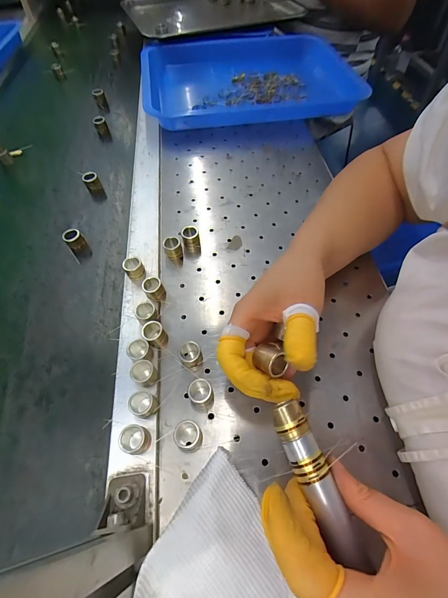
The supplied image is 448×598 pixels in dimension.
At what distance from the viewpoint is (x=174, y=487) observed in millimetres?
232

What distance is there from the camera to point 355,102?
0.515 metres

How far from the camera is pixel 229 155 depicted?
1.538 ft

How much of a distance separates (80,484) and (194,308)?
17.7cm

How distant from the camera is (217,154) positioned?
1.550 ft

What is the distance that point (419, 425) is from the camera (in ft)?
0.665

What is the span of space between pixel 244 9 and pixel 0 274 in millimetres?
908

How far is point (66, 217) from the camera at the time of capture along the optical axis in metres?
0.415

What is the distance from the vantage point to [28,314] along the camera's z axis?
0.336 m

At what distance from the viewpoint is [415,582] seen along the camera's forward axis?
0.131 metres

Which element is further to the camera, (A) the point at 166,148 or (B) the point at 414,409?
(A) the point at 166,148

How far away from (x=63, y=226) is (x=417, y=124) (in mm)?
417

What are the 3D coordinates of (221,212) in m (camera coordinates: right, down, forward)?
(-0.002, -0.117, 0.396)

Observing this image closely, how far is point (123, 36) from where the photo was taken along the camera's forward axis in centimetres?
80.9

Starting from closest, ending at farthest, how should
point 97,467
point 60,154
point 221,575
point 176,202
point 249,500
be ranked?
point 221,575, point 249,500, point 97,467, point 176,202, point 60,154

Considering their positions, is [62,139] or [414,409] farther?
[62,139]

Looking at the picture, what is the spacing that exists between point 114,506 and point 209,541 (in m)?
0.080

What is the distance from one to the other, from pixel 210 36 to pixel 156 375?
0.733 metres

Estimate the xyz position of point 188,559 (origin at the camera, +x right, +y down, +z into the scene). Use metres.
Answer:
(-0.022, 0.161, 0.186)

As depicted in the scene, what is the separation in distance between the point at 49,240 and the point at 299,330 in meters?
0.357

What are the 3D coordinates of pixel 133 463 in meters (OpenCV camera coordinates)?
(-0.073, 0.133, 0.244)

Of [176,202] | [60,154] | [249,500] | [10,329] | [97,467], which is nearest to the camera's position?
[249,500]

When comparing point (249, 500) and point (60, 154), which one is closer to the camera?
point (249, 500)
